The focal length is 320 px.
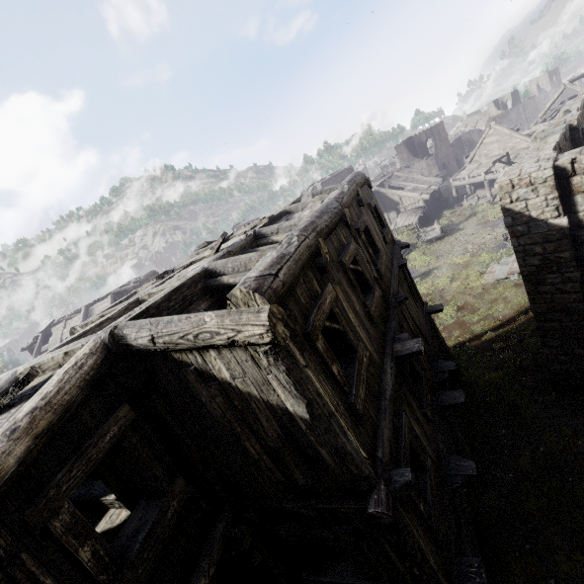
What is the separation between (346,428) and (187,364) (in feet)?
6.88

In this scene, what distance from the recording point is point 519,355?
12972 millimetres

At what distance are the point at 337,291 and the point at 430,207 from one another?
34.8 metres

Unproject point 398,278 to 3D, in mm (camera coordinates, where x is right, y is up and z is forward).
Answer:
(3094, 396, 9103)

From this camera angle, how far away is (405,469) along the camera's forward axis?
12.9 feet

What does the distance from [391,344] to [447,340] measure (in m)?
12.2

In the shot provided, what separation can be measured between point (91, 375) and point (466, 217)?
33714 mm

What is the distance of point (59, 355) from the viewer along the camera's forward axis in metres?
4.41

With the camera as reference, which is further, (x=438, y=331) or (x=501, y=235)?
(x=501, y=235)

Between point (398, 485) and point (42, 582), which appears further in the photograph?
point (398, 485)

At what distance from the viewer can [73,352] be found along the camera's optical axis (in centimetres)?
429

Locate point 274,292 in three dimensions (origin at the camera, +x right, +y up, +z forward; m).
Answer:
(-0.19, -0.01, 3.46)

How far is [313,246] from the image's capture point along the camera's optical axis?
15.9 feet

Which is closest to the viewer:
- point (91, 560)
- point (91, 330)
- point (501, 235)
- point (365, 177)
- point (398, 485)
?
point (91, 560)

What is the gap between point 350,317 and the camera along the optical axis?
5.32 m

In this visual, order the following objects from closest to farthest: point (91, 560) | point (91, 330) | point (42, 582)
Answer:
point (42, 582) < point (91, 560) < point (91, 330)

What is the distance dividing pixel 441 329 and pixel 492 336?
10.4ft

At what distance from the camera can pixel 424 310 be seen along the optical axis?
470 inches

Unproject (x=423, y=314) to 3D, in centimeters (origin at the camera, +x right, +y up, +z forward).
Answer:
(486, -85, 1158)

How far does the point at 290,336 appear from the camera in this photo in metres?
3.55

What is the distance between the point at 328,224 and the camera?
5832mm

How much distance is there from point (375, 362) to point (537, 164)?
23.8 feet

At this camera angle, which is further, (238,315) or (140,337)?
(140,337)
